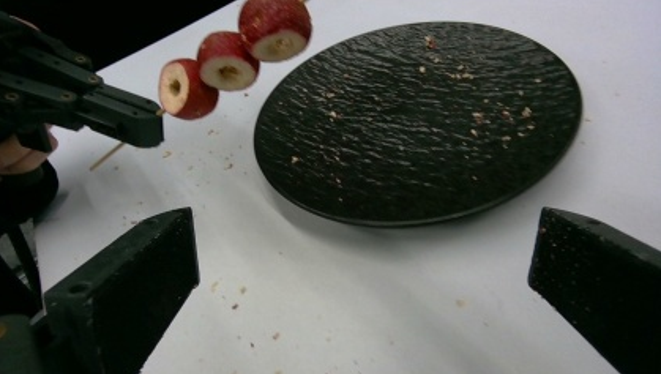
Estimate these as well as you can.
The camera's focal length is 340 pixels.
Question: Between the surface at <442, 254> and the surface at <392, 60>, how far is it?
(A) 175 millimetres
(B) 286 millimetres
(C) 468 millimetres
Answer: (A) 175 millimetres

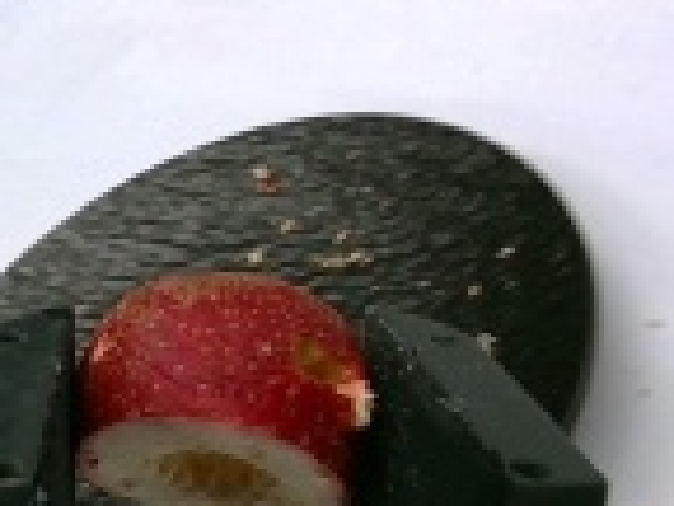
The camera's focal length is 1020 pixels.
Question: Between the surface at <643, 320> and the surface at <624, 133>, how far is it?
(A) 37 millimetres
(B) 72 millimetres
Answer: (B) 72 millimetres

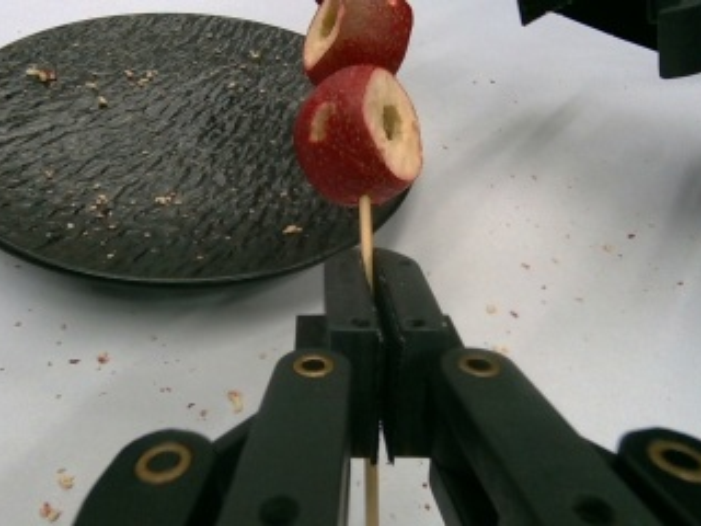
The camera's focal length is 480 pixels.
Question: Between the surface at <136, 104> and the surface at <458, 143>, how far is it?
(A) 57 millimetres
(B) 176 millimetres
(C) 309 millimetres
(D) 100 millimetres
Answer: (B) 176 millimetres

